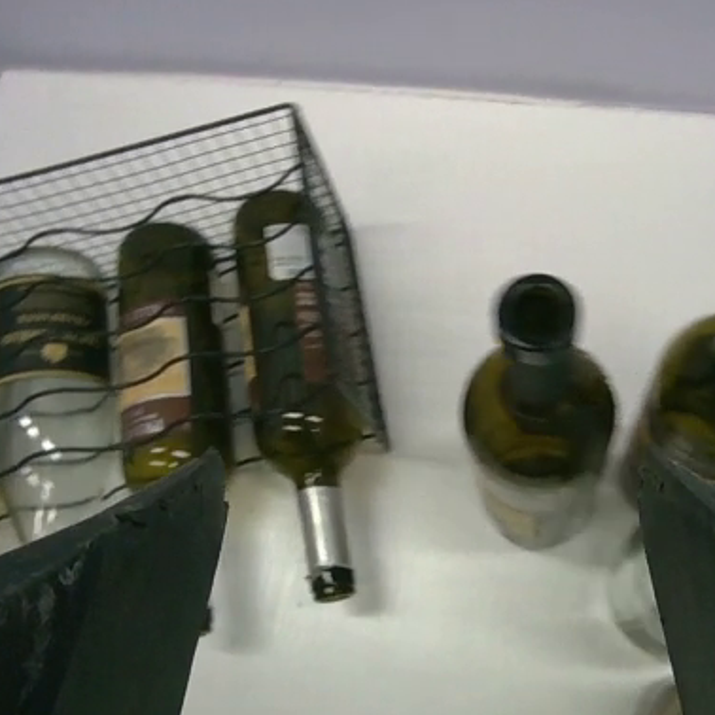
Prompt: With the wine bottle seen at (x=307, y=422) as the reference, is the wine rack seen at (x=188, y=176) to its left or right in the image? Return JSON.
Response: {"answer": "left"}

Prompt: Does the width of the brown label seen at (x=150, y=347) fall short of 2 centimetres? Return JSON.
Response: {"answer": false}

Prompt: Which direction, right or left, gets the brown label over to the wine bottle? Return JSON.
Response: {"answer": "right"}

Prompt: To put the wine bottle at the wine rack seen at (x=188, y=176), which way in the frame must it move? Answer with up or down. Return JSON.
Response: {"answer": "up"}

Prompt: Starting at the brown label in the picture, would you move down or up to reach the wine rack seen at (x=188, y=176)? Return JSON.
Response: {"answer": "up"}

